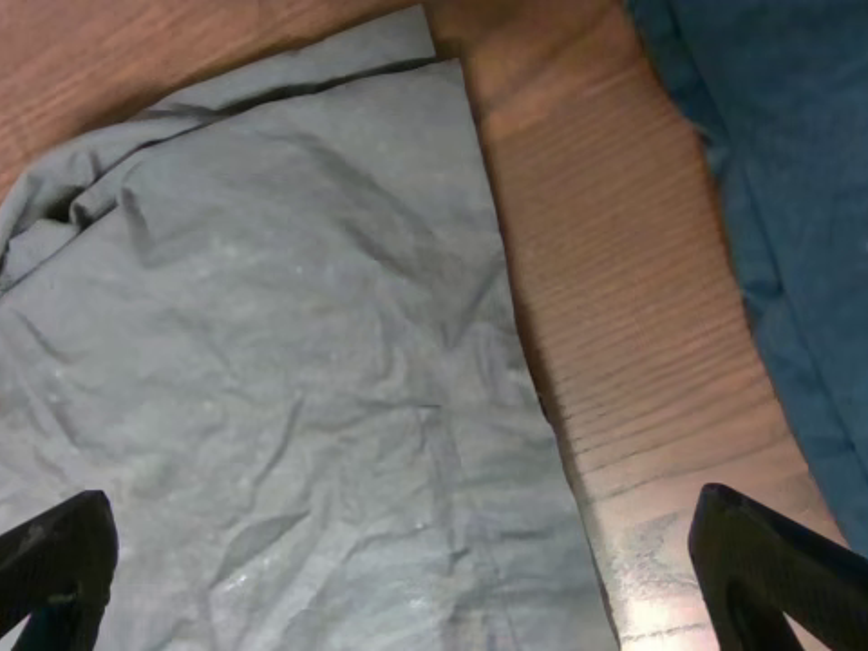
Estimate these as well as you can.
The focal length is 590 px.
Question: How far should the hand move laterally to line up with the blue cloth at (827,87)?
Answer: Roughly 0.156 m to the right for the blue cloth at (827,87).

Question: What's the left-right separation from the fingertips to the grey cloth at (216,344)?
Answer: 0.088 m to the left.

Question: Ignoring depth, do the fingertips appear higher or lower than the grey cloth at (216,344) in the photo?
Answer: In the photo, the fingertips appear lower than the grey cloth at (216,344).

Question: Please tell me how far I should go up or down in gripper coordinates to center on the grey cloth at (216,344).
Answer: The up/down move of the end effector in its own frame that lines it up with the grey cloth at (216,344) is 0.055 m down.

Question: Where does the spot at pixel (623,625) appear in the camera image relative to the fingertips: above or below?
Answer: In the camera image, the spot at pixel (623,625) is below the fingertips.

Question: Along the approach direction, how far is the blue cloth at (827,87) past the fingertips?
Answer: Close to 0.159 m.

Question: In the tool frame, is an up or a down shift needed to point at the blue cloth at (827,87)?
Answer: In the gripper frame, the vertical direction toward the blue cloth at (827,87) is up.

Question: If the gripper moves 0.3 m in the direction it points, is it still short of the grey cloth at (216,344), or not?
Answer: No

